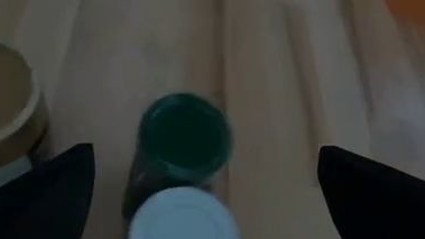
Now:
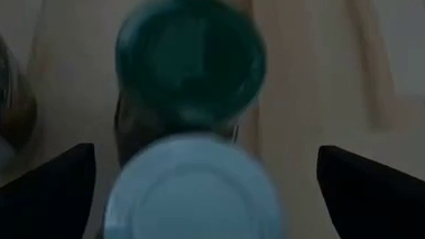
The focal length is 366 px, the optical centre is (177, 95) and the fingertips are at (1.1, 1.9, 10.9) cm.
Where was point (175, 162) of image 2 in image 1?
[174, 203]
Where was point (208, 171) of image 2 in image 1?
[194, 209]
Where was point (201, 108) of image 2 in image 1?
[190, 170]
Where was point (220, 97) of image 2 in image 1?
[202, 164]
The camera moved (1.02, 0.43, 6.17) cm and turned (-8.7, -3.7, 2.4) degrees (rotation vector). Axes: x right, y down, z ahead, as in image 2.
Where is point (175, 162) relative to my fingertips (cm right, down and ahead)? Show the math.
Same point in image 1: (174, 203)
Lens distortion: small
Corrected for the turn = (174, 203) rotated by (8.7, 3.7, -2.4) degrees = (201, 144)
Parallax in x = 201 - 175 = 26 px
Pixels from centre = 201 - 177 = 24 px
Depth = (focal length * move right - pixels from centre * move ahead) / parallax = (366 * 1.02 - 24 * 6.17) / 26 = (373.32 - 148.08) / 26 = 225.24 / 26 = 8.7 cm
Right of the camera = (x - centre x) * depth / focal length = (175 - 177) * 8.7 / 366 = 0.0 cm
Down from the camera = (y - centre y) * depth / focal length = (162 - 95) * 8.7 / 366 = 1.6 cm
Offset = (right, down, depth) - fingertips = (0.0, 1.6, 8.7) - (1.1, 1.9, 10.9) = (-1.1, -0.3, -2.2) cm
Between the fingers? maybe
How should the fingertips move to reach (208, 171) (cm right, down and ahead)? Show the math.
Same point in image 1: (194, 209)
Lens distortion: small
Corrected for the turn = (194, 209) rotated by (8.7, 3.7, -2.4) degrees = (220, 150)
Parallax in y = 150 - 171 = -21 px
Pixels from centre = 150 - 95 = 55 px
Depth = (focal length * move down - pixels from centre * move ahead) / parallax = (366 * 0.43 - 55 * 6.17) / (-21) = (157.38 - 339.35) / (-21) = -181.97 / (-21) = 8.7 cm
Right of the camera = (x - centre x) * depth / focal length = (208 - 177) * 8.7 / 366 = 0.7 cm
Down from the camera = (y - centre y) * depth / focal length = (171 - 95) * 8.7 / 366 = 1.8 cm
Offset = (right, down, depth) - fingertips = (0.7, 1.8, 8.7) - (1.1, 1.9, 10.9) = (-0.4, -0.1, -2.2) cm
Between the fingers? yes
